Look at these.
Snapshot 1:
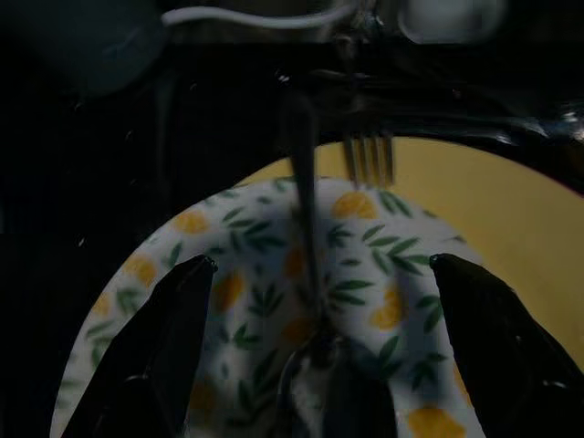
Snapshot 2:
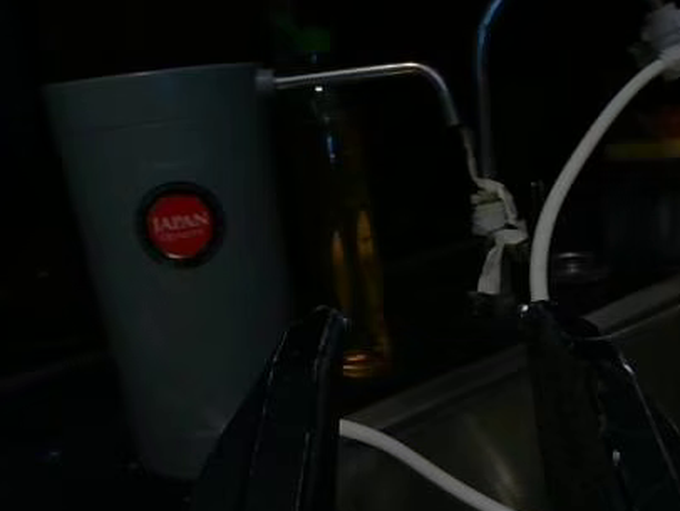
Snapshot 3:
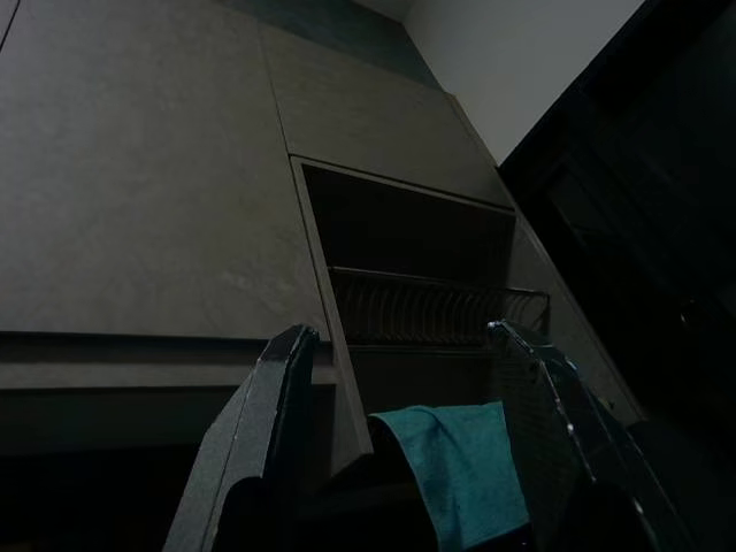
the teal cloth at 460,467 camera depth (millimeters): 595
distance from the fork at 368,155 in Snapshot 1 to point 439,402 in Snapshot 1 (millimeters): 97
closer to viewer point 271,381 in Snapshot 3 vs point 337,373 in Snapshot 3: point 271,381 in Snapshot 3
